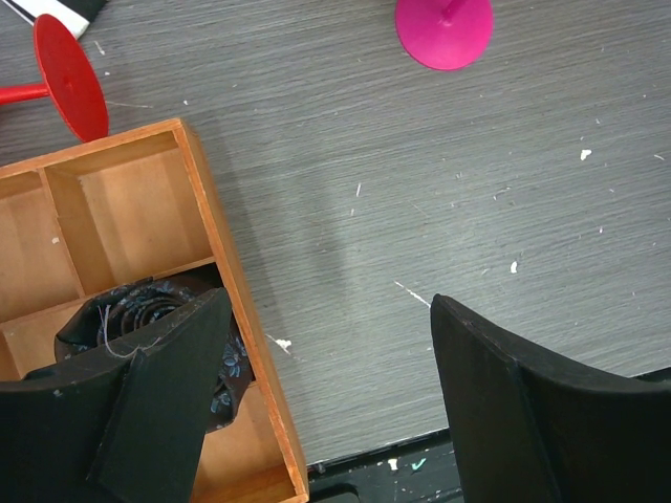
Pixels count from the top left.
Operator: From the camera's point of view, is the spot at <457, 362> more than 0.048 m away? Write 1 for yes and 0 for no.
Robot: 1
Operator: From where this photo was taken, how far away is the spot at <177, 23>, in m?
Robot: 0.284 m
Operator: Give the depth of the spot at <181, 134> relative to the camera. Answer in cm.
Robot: 24.4 cm
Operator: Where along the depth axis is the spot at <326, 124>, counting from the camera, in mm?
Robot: 300 mm
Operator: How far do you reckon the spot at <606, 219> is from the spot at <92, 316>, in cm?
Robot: 37.2 cm
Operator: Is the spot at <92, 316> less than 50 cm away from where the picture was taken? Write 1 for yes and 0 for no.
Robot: 1
